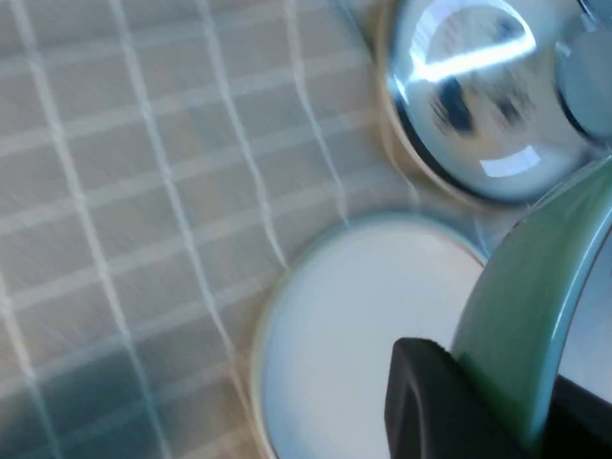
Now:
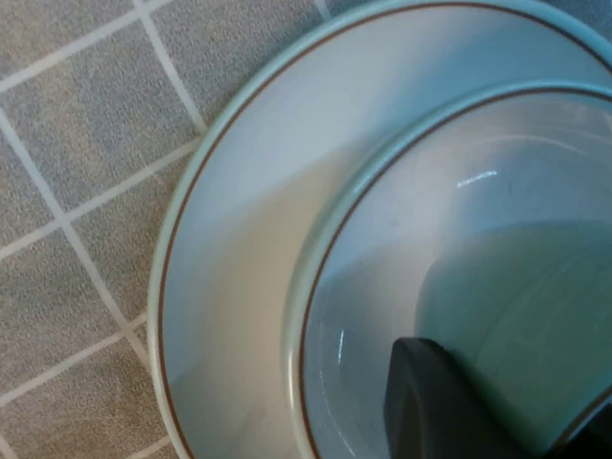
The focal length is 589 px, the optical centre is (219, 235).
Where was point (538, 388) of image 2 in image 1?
on the gripper
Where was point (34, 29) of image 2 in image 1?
[216, 213]
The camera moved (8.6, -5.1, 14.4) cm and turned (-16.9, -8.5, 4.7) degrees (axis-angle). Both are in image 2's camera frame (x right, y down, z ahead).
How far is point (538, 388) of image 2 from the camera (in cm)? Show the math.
In image 1: it moves with the camera, so can't triangulate
Estimated depth ≈ 9.4 cm
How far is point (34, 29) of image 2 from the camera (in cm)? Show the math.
In image 1: (216, 213)
Lens distortion: small
With the camera's turn undone = (216, 213) rotated by (16.9, 8.5, -4.7) degrees = (297, 27)
Shift in x = 297 - 34 = 263 px
Pixels from centre = 297 - 219 = 78 px
Depth = (focal length · move right - pixels from centre · move ahead) / shift = (589 · 8.6 - 78 · 14.4) / 263 = (5065.4 - 1123.2) / 263 = 3942.2 / 263 = 15.0 cm
